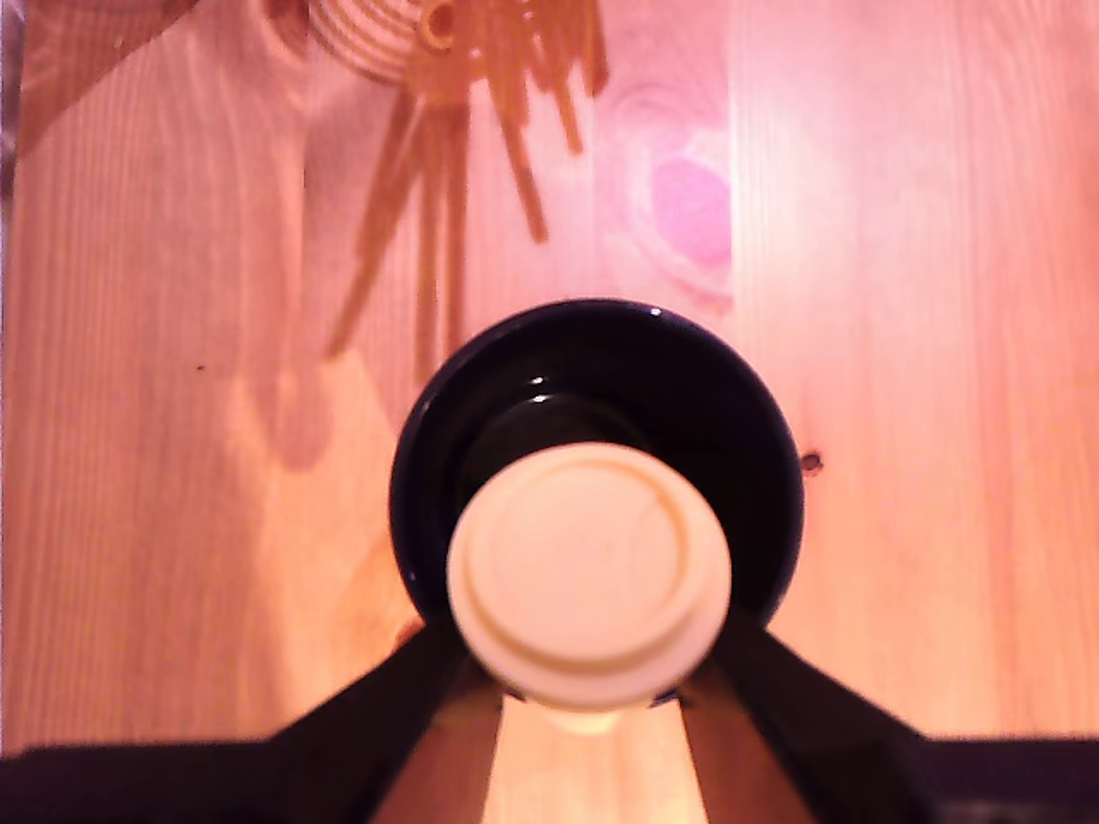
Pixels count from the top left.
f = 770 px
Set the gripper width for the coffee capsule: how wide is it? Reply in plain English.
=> The span of the coffee capsule from edge to edge is 3.5cm.
